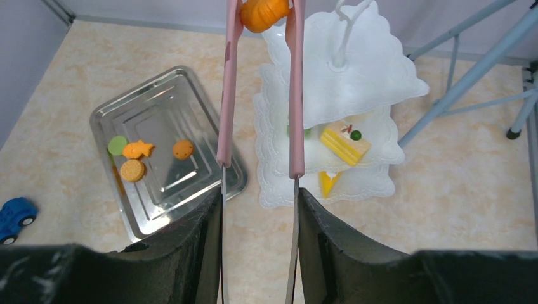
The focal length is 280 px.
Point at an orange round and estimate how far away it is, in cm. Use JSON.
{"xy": [184, 149], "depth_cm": 57.6}
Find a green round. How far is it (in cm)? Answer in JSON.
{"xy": [118, 142], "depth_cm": 59.8}
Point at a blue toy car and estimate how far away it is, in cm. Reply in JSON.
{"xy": [17, 211], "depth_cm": 53.4}
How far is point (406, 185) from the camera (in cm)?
51.4
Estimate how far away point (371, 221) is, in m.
0.498
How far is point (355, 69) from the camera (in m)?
0.310
